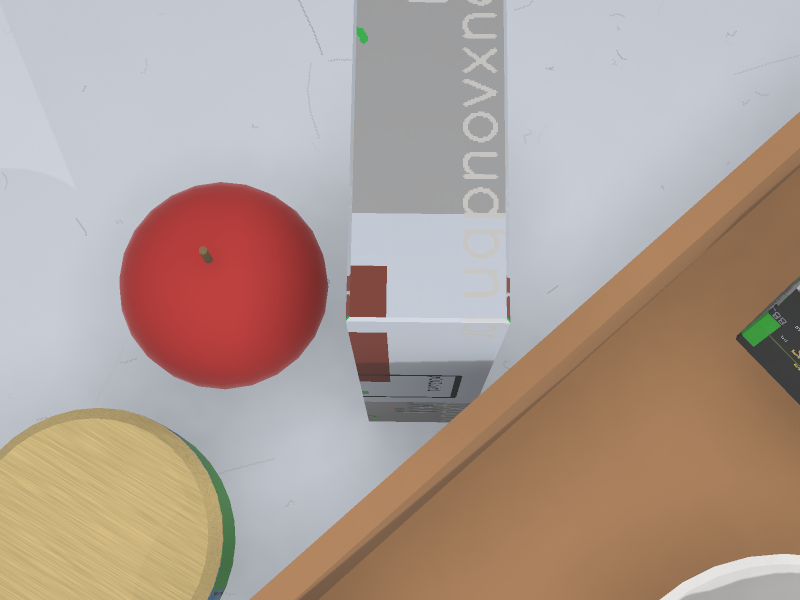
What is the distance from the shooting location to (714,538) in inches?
14.89

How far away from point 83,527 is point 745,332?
0.735ft

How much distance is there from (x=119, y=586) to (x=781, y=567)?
0.205 metres

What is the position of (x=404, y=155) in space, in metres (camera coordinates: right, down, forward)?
(0.001, -0.032, 0.243)

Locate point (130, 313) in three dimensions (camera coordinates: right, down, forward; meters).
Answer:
(-0.086, 0.004, 0.352)

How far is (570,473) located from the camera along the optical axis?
38.4 centimetres

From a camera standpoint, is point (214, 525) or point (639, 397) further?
point (639, 397)

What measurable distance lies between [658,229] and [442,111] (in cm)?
18.5

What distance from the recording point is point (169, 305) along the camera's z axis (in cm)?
34.0

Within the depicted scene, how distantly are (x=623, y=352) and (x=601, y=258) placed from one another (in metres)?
0.036

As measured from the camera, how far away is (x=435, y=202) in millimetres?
240

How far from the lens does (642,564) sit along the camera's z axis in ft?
1.234

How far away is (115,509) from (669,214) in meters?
0.222

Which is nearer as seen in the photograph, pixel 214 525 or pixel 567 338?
pixel 567 338

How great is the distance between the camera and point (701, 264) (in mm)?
402

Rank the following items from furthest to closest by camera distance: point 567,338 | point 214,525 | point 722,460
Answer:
point 722,460
point 214,525
point 567,338

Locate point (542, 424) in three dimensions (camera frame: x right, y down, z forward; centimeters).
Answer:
(5.0, 4.4, 38.8)

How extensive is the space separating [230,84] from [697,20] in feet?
0.599

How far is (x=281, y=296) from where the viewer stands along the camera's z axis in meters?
0.345

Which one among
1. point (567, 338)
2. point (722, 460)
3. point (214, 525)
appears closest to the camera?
point (567, 338)

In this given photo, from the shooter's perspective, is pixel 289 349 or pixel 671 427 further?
pixel 671 427

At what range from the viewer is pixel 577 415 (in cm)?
38.9

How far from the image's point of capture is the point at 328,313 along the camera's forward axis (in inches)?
15.78
